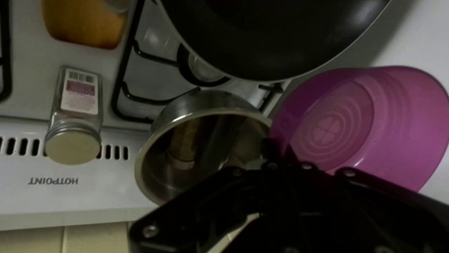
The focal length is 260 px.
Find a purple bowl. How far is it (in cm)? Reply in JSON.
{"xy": [400, 116], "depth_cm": 18.4}
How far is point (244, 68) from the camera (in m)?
0.277
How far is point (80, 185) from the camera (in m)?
0.300
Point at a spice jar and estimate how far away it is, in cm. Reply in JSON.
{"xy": [77, 116], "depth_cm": 23.0}
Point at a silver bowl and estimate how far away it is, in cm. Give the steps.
Location: (207, 100)
Edge pixels: (134, 167), (256, 108)
Size in pixels = √((256 - 134)² + (167 - 108)²) = 136 px
Physical size ≈ 14.1 cm
Distance = focal length × physical size / size in pixels = 260 × 14.1 / 136 = 27.0 cm
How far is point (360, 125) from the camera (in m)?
0.200
